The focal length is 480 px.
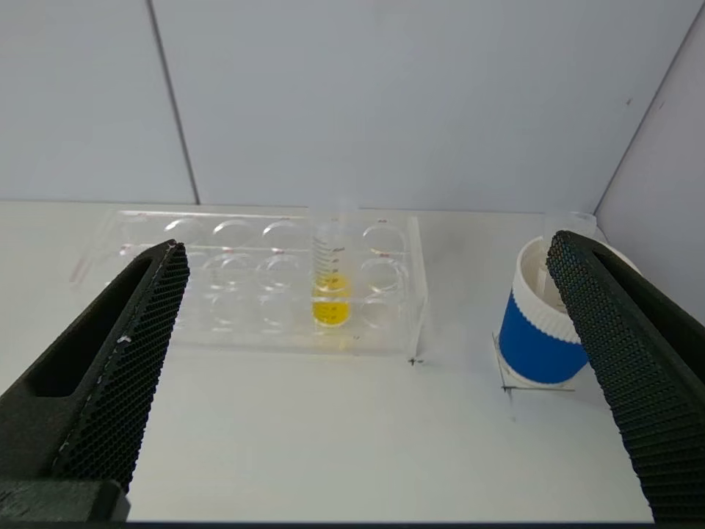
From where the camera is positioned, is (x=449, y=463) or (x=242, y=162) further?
(x=242, y=162)

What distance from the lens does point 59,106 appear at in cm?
40.1

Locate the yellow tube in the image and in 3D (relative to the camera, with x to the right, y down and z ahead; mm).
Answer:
(330, 294), at (-15, 21, 324)

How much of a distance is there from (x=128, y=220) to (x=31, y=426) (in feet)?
1.038

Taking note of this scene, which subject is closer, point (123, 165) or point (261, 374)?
point (261, 374)

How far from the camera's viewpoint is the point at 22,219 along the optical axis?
1.490 feet

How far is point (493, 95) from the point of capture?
404 mm

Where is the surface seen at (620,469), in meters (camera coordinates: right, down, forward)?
(0.172, 0.131, 0.310)

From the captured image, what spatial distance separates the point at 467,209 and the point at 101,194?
0.368 metres

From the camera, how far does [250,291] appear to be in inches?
14.40

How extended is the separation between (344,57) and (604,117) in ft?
0.751

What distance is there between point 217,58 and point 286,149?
96mm

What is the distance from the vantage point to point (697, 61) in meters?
0.359

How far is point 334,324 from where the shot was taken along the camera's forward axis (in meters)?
0.344

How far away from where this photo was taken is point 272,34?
365 mm

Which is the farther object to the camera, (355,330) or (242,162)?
(242,162)

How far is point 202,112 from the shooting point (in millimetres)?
408

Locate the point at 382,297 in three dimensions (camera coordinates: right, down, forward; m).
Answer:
(0.020, 0.023, 0.331)
